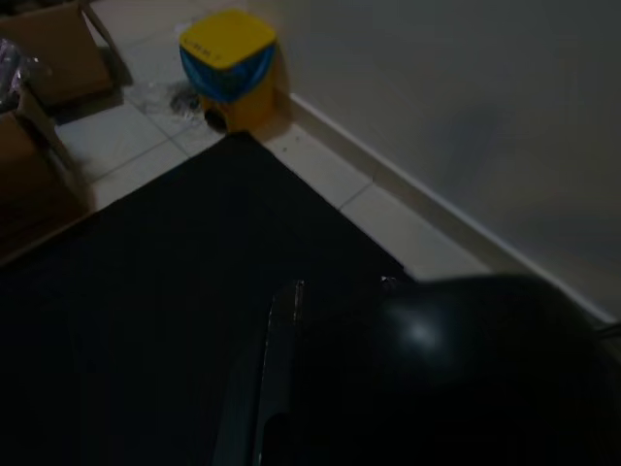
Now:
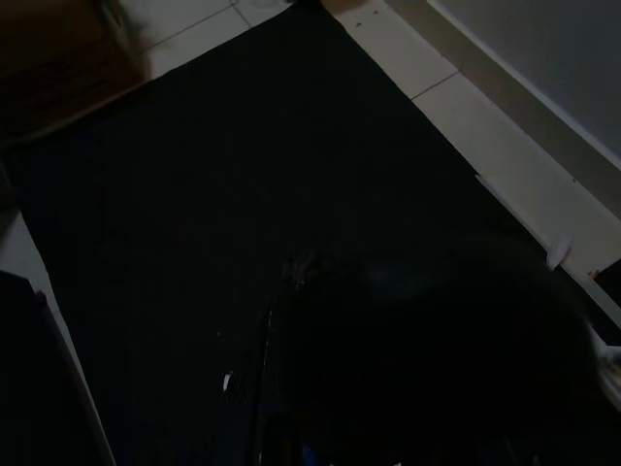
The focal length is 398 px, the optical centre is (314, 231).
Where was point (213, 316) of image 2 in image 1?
[183, 440]
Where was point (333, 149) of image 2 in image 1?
[277, 259]
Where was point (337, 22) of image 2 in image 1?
[266, 149]
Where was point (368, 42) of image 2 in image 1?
[294, 163]
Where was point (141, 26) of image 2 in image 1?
[84, 162]
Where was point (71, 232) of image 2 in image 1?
[17, 376]
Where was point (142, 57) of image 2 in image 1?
[85, 191]
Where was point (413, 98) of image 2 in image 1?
[339, 208]
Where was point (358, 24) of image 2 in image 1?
[284, 149]
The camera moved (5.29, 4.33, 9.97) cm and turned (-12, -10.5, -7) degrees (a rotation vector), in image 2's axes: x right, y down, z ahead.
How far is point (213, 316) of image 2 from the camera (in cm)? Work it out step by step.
In image 1: (183, 440)
Lens distortion: small
Without the rotation = (183, 440) rotated by (12, 10.5, 7) degrees = (250, 326)
Parallax in x = 250 − 213 = 37 px
Pixels from centre = 250 − 314 = -64 px
Depth = (focal length × move right − pixels from centre × move ahead) / parallax = (398 × 5.29 − (-64) × 9.97) / 37 = (2105.42 − (-638.08)) / 37 = 2743.5 / 37 = 74.1 cm
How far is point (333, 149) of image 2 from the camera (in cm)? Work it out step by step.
In image 1: (277, 259)
Lens distortion: small
Without the rotation = (277, 259) rotated by (12, 10.5, 7) degrees = (352, 175)
Parallax in y = 175 − 149 = 26 px
Pixels from centre = 175 − 231 = -56 px
Depth = (focal length × move down − pixels from centre × move ahead) / parallax = (398 × 4.33 − (-56) × 9.97) / 26 = (1723.34 − (-558.32)) / 26 = 2281.66 / 26 = 87.8 cm
